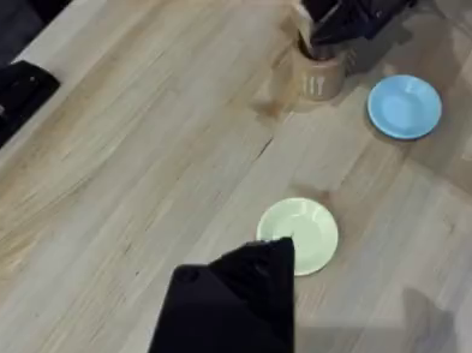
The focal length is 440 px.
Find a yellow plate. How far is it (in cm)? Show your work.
Pixel: (297, 220)
Opposite edges: (272, 206), (329, 259)
Span in the image = sqrt((329 - 272)^2 + (259 - 206)^2) = 78 px
Actual span ≈ 7.8 cm
Distance = focal length * actual span / span in the image = 440 * 7.8 / 78 = 44.0 cm
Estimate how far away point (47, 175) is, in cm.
46.2
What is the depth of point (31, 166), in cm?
46.6
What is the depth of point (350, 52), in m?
0.45
